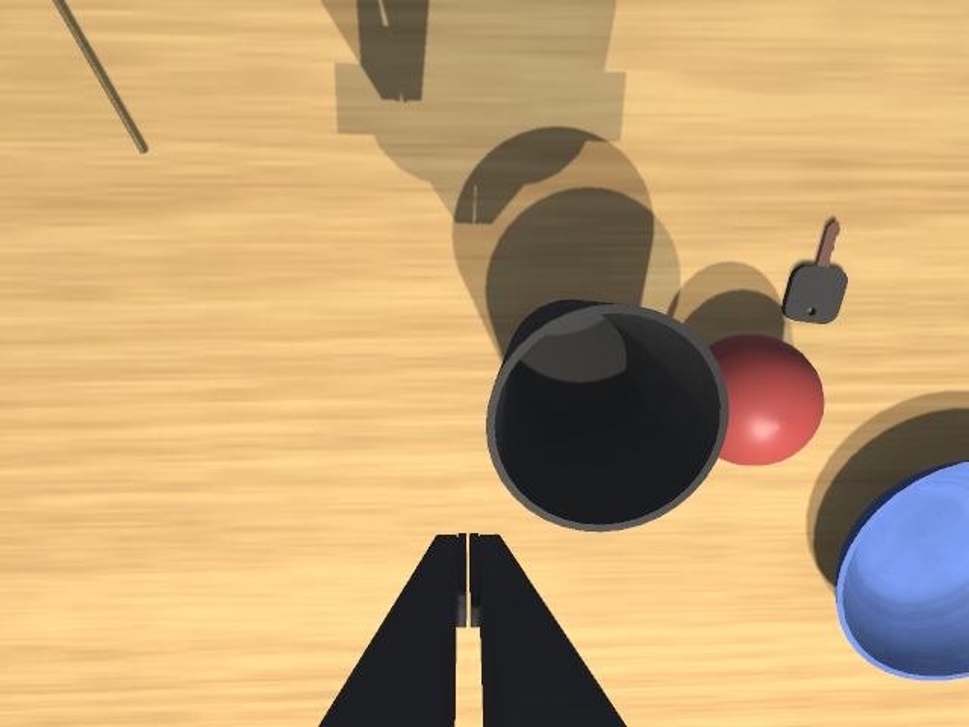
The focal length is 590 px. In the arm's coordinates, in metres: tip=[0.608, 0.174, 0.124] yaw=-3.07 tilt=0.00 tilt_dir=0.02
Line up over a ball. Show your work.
Ball: at (766, 399)
Going straight down, the gripper lands at: (466, 362)
Gap right in the picture: about 0.115 m
Gap up in the picture: about 0.003 m
Picture right, in the arm's axes = (cos(yaw), sin(yaw)) = (cos(-3.07), sin(-3.07)) = (-0.997, -0.072)
Picture up, in the arm's axes = (-sin(yaw), cos(yaw)) = (0.072, -0.997)
Move = gap right * picture right + gap up * picture up = 0.115 * (-0.997, -0.072) + 0.003 * (0.072, -0.997) = (-0.114, -0.011) m
Goal = tip + move = (0.608, 0.174) + (-0.114, -0.011) = (0.494, 0.163) m
Length of the move = sqrt((-0.114)^2 + (-0.011)^2) = 0.115 m
Lined up to begin with (within 0.02 m)? 0.115 >= 0.02, so no
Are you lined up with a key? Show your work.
Key: at (816, 285)
Going straight down, the gripper lands at: (466, 362)
Gap right in the picture: about 0.157 m
Gap up in the picture: about 0.040 m
Picture right, in the arm's axes = (cos(yaw), sin(yaw)) = (cos(-3.07), sin(-3.07)) = (-0.997, -0.072)
Picture up, in the arm's axes = (-sin(yaw), cos(yaw)) = (0.072, -0.997)
Move = gap right * picture right + gap up * picture up = 0.157 * (-0.997, -0.072) + 0.040 * (0.072, -0.997) = (-0.154, -0.051) m
Goal = tip + move = (0.608, 0.174) + (-0.154, -0.051) = (0.454, 0.123) m
Length of the move = sqrt((-0.154)^2 + (-0.051)^2) = 0.162 m
Lined up (within 0.02 m)? 0.162 >= 0.02, so no
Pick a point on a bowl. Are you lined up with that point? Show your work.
Bowl: at (910, 577)
Going straight down, the gripper lands at: (466, 362)
Gap right in the picture: about 0.237 m
Gap up in the picture: about -0.114 m
Picture right, in the arm's axes = (cos(yaw), sin(yaw)) = (cos(-3.07), sin(-3.07)) = (-0.997, -0.072)
Picture up, in the arm's axes = (-sin(yaw), cos(yaw)) = (0.072, -0.997)
Move = gap right * picture right + gap up * picture up = 0.237 * (-0.997, -0.072) + (-0.114) * (0.072, -0.997) = (-0.244, 0.097) m
Goal = tip + move = (0.608, 0.174) + (-0.244, 0.097) = (0.364, 0.271) m
Length of the move = sqrt((-0.244)^2 + 0.097^2) = 0.263 m
Lined up (within 0.02 m)? 0.263 >= 0.02, so no
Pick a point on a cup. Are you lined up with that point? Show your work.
Cup: at (604, 414)
Going straight down, the gripper lands at: (466, 362)
Gap right in the picture: about 0.064 m
Gap up in the picture: about -0.021 m
Picture right, in the arm's axes = (cos(yaw), sin(yaw)) = (cos(-3.07), sin(-3.07)) = (-0.997, -0.072)
Picture up, in the arm's axes = (-sin(yaw), cos(yaw)) = (0.072, -0.997)
Move = gap right * picture right + gap up * picture up = 0.064 * (-0.997, -0.072) + (-0.021) * (0.072, -0.997) = (-0.065, 0.016) m
Goal = tip + move = (0.608, 0.174) + (-0.065, 0.016) = (0.543, 0.190) m
Length of the move = sqrt((-0.065)^2 + 0.016^2) = 0.067 m
Lined up (within 0.02 m)? 0.067 >= 0.02, so no
